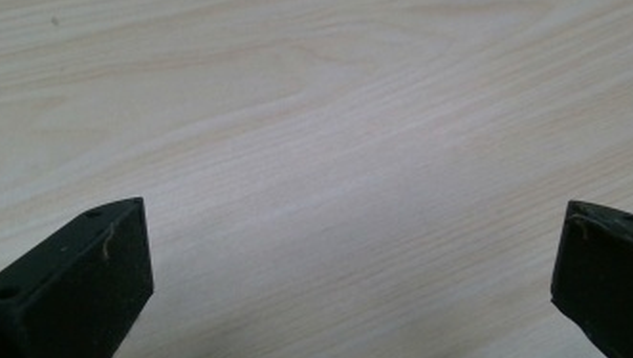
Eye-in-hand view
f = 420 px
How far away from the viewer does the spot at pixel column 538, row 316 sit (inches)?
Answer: 4.7in
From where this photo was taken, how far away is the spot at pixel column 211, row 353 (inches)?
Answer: 4.3in
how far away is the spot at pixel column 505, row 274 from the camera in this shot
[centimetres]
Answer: 12.5cm
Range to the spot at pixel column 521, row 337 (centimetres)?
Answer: 11.6cm
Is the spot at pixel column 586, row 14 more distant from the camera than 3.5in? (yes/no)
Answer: yes
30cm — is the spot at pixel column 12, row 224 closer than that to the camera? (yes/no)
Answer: yes
